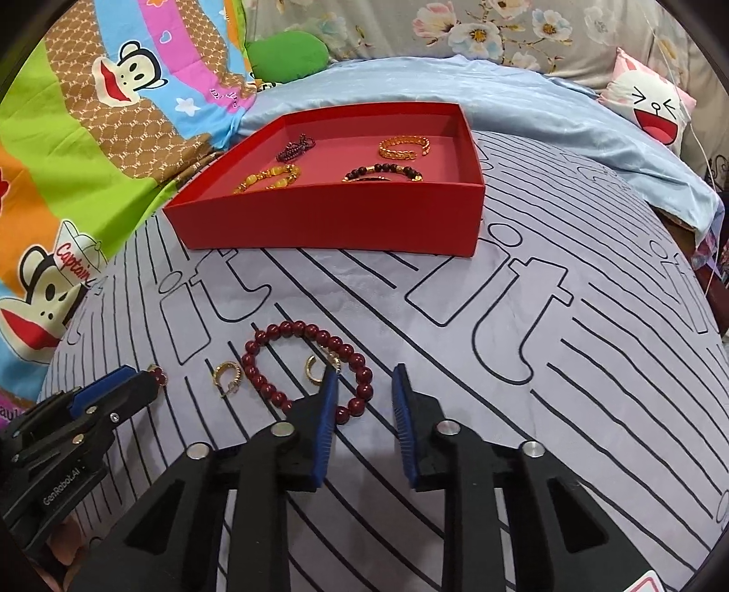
the light blue cover seen at (455, 91)-the spot at (174, 354) closer to camera = spot at (174, 354)
measured distance the spot at (546, 197) to the light blue cover seen at (455, 91) (inches) = 14
closer one (the spot at (216, 398), the red tray seen at (328, 223)) = spot at (216, 398)
the spot at (546, 197) vs the spot at (138, 407) closest = spot at (138, 407)
distance between the red tray seen at (328, 223) and the spot at (216, 398) (inches) = 5
sensor-to-spot at (438, 173) distance (inches) = 9
depth of the spot at (239, 139) (inches) = 18
